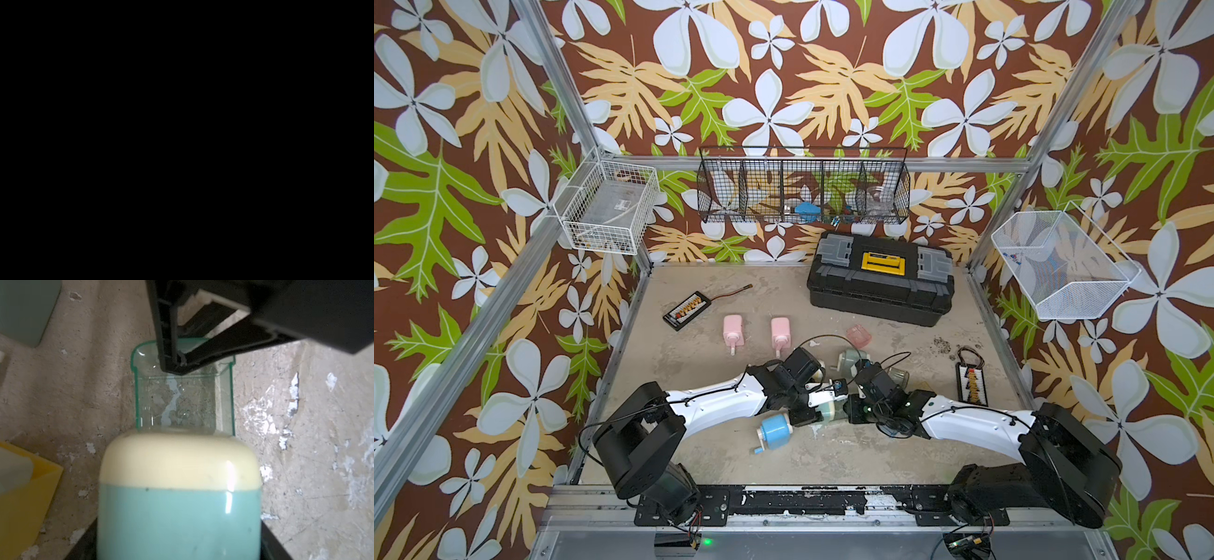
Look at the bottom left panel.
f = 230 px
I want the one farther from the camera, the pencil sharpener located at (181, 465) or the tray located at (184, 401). tray
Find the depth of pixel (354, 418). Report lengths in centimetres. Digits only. 15.0
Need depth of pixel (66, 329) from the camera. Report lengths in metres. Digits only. 0.152
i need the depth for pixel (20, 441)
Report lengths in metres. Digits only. 0.152
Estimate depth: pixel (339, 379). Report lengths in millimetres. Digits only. 150
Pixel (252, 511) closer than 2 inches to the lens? nope
